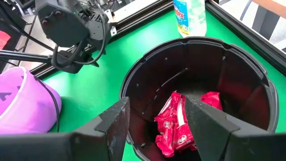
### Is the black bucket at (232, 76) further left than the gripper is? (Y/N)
N.

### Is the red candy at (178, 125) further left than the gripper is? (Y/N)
N.

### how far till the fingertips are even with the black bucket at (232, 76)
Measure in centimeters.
10.1 cm.

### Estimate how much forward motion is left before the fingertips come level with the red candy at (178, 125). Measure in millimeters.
106 mm.

